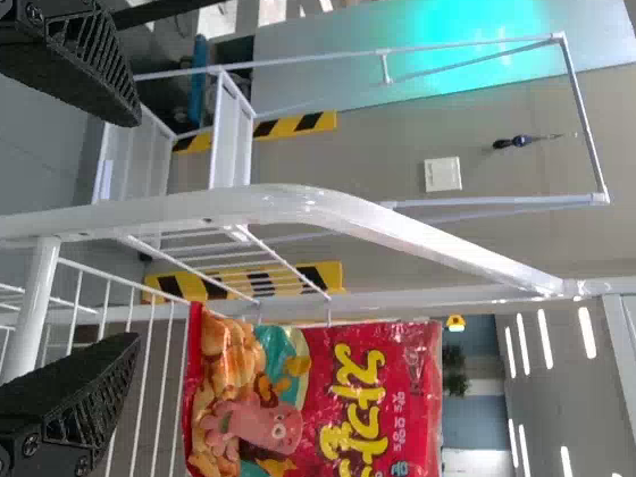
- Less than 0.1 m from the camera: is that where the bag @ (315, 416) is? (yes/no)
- no
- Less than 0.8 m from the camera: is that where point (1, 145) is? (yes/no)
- no
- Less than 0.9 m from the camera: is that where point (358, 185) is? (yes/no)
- no
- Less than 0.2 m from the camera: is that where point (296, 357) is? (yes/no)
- no
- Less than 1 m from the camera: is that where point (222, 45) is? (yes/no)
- no
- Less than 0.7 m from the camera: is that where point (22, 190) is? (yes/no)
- no
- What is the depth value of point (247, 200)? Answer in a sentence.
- Its depth is about 0.21 m.
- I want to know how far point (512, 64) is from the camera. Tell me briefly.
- Depth: 1.61 m.
